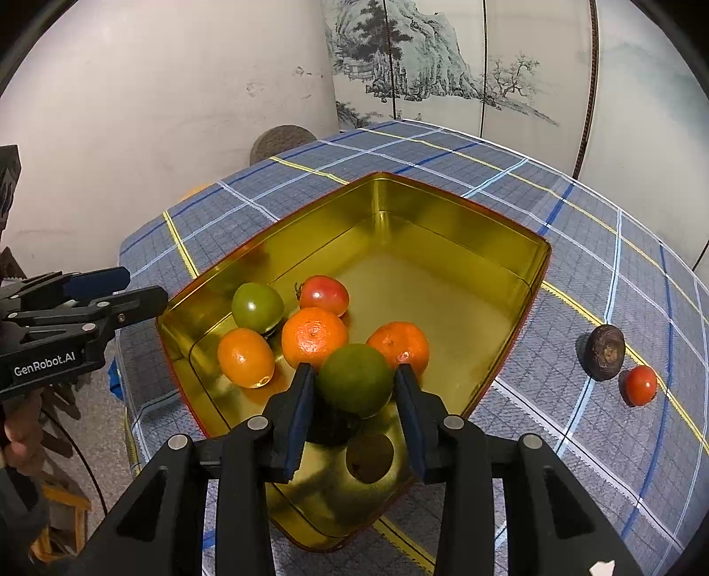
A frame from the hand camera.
Could you tell me how far apart the point at column 549, row 438 and the point at column 350, row 165 really are in millimetres? No need to be exact. Tell me briefly.
Around 406 mm, point to point.
Compare the depth of the point at column 313, row 124 and the point at column 177, row 402. Which is farther? Tell me briefly.
The point at column 313, row 124 is further away.
i need the depth for the point at column 350, row 165
Measure in millimetres. No need to be exact. Tell me briefly.
Roughly 375 mm.
Could you check which is nearer to the camera, the point at column 549, row 438 or the point at column 228, row 387? Tell me briefly.
The point at column 549, row 438 is closer to the camera.
What's the distance from my viewpoint to the point at column 118, row 277 in millimetres? No need to be exact. Tell me briefly.
Somewhere near 150 mm.
I'd like the distance from the camera to the point at column 393, row 430. Measure in millimetres. No need to be exact. Tell me briefly.
It's about 141 mm away.
